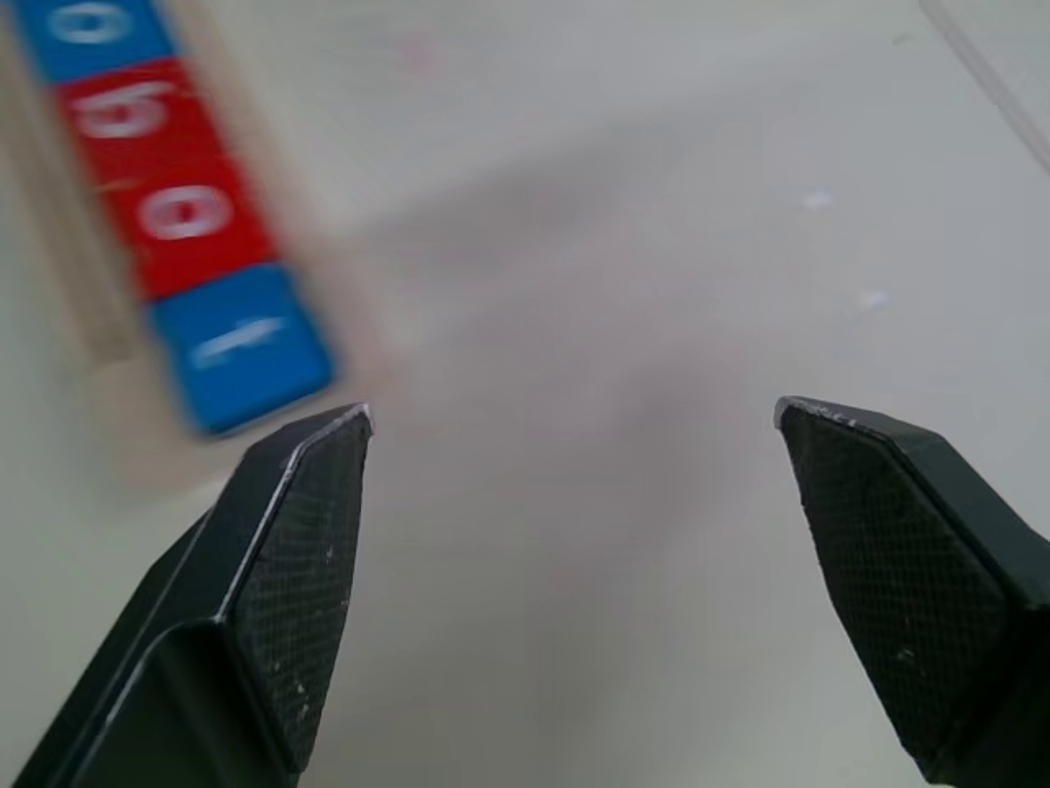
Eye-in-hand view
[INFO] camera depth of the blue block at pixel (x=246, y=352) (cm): 14.1
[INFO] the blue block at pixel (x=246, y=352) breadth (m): 0.030
